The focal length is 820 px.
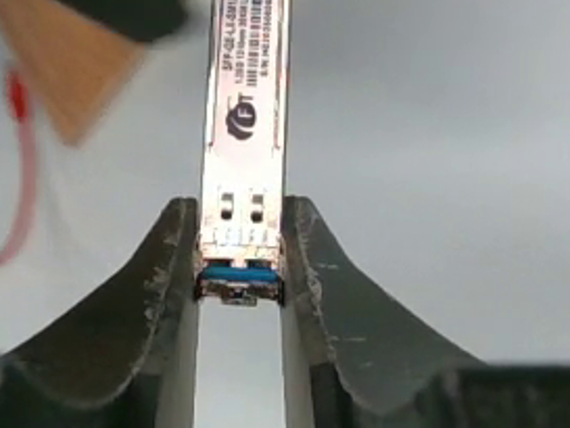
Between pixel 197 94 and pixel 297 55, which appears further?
pixel 197 94

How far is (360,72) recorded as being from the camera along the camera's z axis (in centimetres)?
41.3

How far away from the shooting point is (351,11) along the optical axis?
416 millimetres

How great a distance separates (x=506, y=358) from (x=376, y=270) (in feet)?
0.24

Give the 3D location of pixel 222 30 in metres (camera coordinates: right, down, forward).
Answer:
(-0.011, -0.032, 0.137)

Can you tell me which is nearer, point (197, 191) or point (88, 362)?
point (88, 362)

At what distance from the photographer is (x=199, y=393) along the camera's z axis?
0.46 meters

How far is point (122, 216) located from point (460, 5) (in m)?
0.24

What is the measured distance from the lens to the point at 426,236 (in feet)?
1.28

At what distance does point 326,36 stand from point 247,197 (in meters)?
0.31

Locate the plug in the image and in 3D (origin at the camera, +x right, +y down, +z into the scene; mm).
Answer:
[249,107], at (-6, -18, 135)

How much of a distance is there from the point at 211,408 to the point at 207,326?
0.04m

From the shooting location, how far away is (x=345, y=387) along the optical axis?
73 millimetres

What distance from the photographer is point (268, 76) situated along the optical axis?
0.447ft

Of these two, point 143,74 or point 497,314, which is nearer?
point 497,314

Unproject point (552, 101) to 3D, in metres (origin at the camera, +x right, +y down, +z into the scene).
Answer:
(0.117, -0.050, 0.360)

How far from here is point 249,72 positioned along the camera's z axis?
136 mm

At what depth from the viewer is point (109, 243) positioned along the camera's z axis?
0.51m
